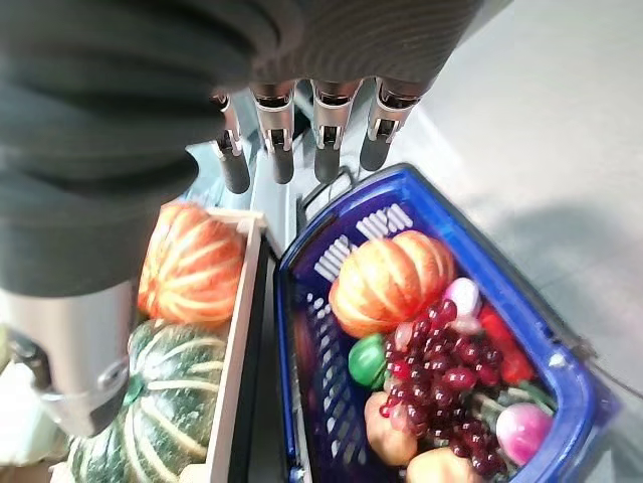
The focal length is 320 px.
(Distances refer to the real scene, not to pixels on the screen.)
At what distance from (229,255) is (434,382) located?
339 mm

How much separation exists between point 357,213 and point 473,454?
1.268ft

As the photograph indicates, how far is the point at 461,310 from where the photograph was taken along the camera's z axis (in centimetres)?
48.6

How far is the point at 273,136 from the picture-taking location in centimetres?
15.4

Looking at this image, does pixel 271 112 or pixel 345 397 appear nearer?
pixel 271 112

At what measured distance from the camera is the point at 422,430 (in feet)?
1.339

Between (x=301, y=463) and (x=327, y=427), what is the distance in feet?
0.229

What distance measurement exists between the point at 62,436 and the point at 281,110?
486 millimetres

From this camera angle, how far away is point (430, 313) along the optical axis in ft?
1.423

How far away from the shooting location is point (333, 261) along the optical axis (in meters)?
0.618

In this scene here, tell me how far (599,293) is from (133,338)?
802 mm

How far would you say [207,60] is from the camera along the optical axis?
0.165 feet

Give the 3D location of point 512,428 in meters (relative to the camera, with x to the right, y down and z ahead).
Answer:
(0.255, 0.210, 0.393)

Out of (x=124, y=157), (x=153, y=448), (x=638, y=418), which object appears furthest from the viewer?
(x=638, y=418)

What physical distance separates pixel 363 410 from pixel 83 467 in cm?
36.3

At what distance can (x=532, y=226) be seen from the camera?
0.744 meters

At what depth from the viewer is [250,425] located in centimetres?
39.2

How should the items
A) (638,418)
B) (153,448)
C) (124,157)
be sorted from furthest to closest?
1. (638,418)
2. (153,448)
3. (124,157)

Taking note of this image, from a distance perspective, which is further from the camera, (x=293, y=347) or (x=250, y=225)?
(x=250, y=225)

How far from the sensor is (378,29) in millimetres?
67

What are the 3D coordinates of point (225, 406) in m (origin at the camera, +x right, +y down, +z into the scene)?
(-0.095, 0.171, 0.369)

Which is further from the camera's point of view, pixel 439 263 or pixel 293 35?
pixel 439 263

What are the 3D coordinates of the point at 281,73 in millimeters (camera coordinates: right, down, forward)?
(-6, -46, 80)
